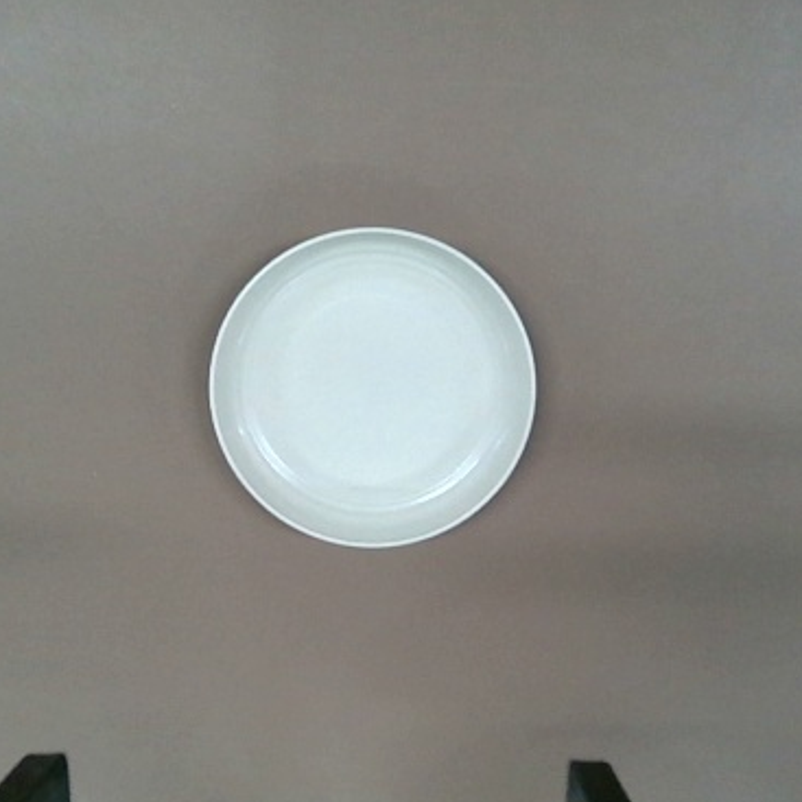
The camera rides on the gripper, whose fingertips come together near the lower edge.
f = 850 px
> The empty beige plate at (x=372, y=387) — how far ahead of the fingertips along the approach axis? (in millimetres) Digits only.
382
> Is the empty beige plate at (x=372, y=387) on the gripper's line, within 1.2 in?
no
